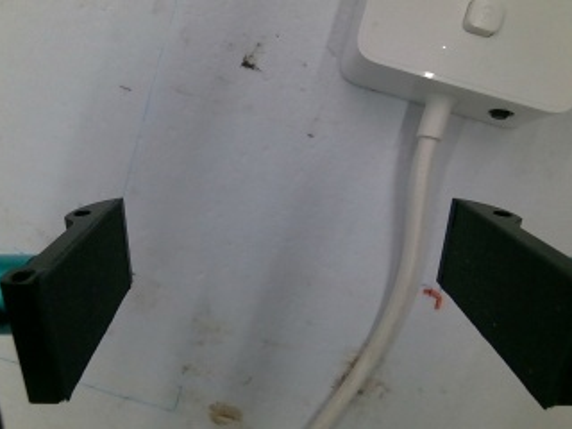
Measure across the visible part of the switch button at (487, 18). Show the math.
Real size ≈ 1.4 cm
Endpoints: (463, 18), (503, 18)
Size in pixels = 503 − 463 = 40 px
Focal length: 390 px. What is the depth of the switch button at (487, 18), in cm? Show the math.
Depth = focal length × real size / size in pixels = 390 × 1.4 / 40 = 13.7 cm
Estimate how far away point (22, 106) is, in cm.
18.3
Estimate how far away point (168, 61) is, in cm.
17.8
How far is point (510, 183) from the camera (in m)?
0.17
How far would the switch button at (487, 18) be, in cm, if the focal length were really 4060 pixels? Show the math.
Depth = focal length × real size / size in pixels = 4060 × 1.4 / 40 = 142.1 cm
